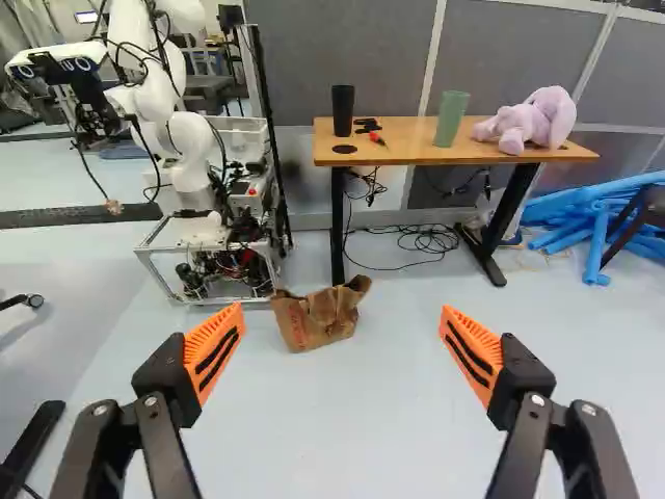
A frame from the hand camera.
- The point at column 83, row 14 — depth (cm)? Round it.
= 372
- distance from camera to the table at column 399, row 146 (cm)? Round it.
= 94
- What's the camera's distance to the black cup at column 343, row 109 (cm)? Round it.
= 93
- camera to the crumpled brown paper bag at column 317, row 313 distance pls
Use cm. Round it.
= 96
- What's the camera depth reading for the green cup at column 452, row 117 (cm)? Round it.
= 87
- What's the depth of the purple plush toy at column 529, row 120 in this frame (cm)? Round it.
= 86
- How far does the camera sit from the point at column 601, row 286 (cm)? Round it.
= 135
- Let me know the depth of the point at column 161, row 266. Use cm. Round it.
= 146
